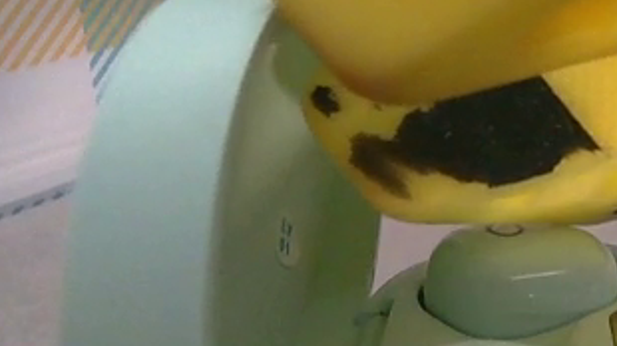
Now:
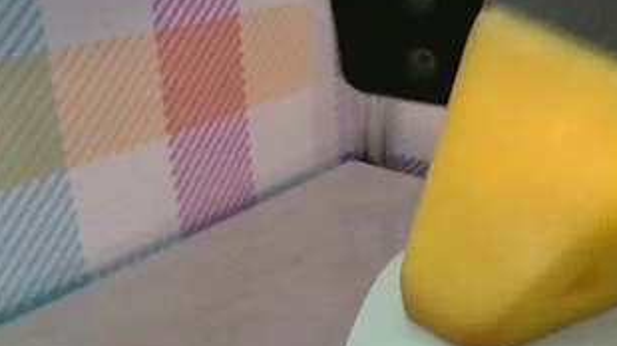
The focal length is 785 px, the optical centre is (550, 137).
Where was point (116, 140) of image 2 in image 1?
hidden
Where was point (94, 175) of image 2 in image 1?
hidden
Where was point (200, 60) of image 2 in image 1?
out of view
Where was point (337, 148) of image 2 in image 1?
hidden
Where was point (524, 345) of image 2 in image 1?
moved
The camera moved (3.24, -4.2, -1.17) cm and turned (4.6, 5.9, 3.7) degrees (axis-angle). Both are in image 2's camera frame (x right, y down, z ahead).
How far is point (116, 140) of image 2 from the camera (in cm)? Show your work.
In image 1: hidden, so can't triangulate
Depth by eye ≈ 59.6 cm
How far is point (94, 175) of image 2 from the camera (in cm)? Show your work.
In image 1: hidden, so can't triangulate
Depth by eye ≈ 58.3 cm
